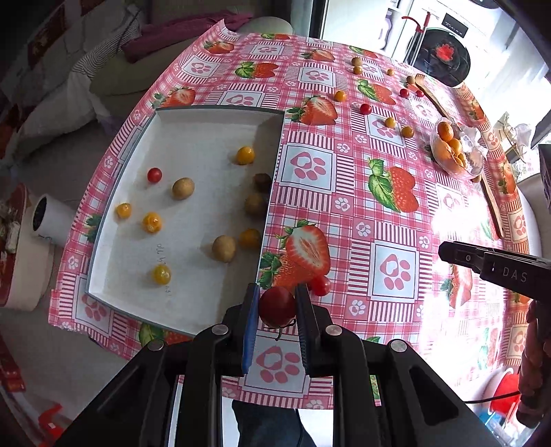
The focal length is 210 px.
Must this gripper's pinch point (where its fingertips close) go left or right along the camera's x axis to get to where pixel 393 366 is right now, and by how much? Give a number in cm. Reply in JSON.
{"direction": "right", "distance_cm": 3.8}

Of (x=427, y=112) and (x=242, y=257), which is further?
(x=427, y=112)

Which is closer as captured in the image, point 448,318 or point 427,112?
point 448,318

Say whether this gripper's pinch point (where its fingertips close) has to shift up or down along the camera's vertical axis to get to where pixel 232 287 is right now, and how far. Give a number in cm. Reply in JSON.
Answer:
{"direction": "down", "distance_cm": 2.2}

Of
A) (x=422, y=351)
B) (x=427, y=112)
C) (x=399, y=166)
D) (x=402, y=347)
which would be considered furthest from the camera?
(x=427, y=112)

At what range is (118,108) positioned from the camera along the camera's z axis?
0.707 m

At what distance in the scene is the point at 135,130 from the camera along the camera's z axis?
0.258m

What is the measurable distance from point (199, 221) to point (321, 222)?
0.473 ft

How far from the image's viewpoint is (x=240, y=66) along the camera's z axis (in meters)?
0.349

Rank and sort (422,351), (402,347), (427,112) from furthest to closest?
(427,112), (422,351), (402,347)

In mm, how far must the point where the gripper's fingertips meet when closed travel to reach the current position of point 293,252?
109

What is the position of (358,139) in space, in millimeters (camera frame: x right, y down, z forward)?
(125, -147, 289)

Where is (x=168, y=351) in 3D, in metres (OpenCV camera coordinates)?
(-0.040, 0.042, 0.061)

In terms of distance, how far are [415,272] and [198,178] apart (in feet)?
1.011

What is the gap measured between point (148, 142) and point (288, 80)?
0.914 feet

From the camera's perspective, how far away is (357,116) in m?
0.307

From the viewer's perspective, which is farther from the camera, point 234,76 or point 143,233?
point 234,76

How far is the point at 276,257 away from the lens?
9.22 inches

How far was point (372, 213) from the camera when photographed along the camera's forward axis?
0.830 ft

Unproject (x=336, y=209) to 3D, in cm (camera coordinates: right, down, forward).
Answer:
(7.2, -3.0, 25.3)

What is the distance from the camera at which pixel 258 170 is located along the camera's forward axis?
26.2 cm

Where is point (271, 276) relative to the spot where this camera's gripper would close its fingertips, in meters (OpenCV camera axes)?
(-0.007, 0.011, 0.097)

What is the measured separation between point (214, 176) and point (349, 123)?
23.0 centimetres

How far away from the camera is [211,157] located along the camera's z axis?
0.873 feet

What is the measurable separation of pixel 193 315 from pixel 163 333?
4.8 centimetres

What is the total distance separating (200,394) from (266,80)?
0.443m

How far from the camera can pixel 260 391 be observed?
0.185 meters
